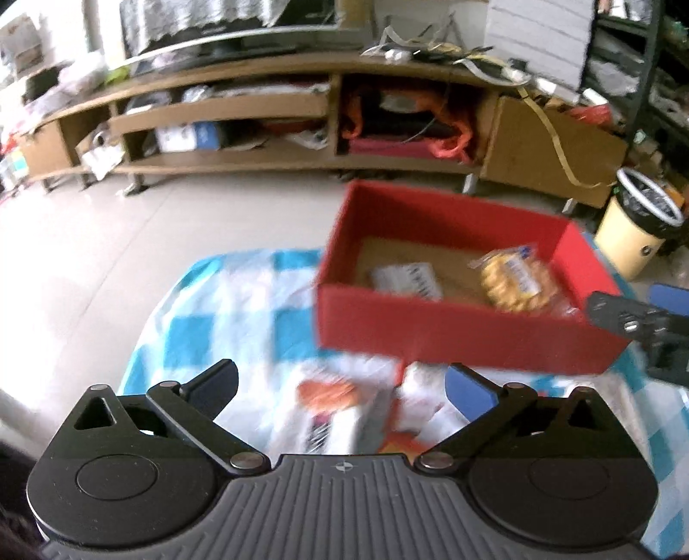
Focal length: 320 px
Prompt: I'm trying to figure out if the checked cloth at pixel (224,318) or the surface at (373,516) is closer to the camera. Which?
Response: Going with the surface at (373,516).

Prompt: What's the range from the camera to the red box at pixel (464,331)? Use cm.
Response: Around 22.2 cm.

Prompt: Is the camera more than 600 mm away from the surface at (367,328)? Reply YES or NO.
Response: NO

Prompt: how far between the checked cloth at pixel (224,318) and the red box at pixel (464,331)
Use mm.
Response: About 207 mm.

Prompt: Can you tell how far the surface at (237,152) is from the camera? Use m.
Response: The surface at (237,152) sits about 0.845 m away.

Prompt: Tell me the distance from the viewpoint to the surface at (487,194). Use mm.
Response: I'd estimate 938 mm.

